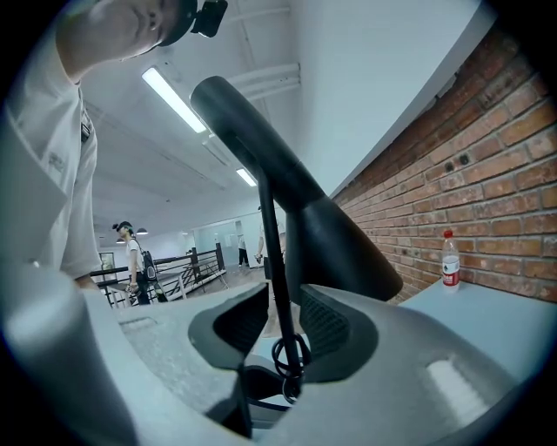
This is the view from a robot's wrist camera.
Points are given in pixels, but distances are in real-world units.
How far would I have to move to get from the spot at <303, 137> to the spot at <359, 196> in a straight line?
~4.6 feet
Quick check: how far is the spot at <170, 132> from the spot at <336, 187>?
~10.1 feet
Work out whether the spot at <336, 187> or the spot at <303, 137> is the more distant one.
The spot at <303, 137>
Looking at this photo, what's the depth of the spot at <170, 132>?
~6.0 feet
